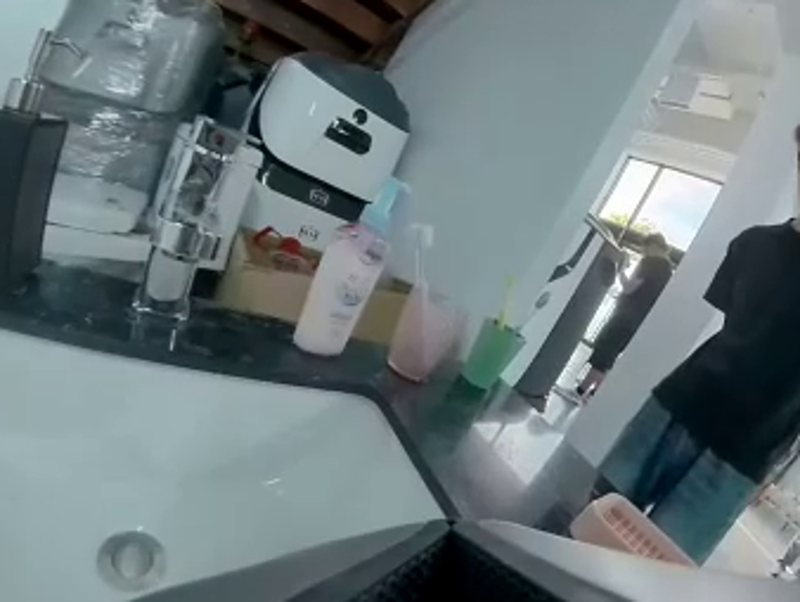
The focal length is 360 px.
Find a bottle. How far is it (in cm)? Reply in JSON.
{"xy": [351, 269], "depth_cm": 33.3}
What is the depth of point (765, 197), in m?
1.119
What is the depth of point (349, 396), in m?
0.354
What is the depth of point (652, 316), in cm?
142.9
